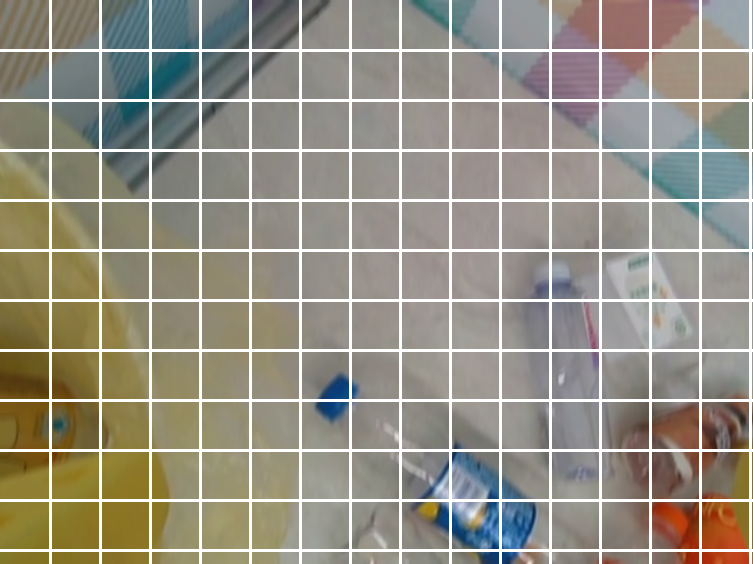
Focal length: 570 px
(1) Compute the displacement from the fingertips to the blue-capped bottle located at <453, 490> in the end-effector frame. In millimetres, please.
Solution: Right 6 millimetres / down 235 millimetres / forward 208 millimetres
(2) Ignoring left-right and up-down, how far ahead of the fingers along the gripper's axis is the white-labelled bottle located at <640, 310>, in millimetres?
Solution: 365 millimetres
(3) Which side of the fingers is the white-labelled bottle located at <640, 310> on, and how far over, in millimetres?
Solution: Right 175 millimetres
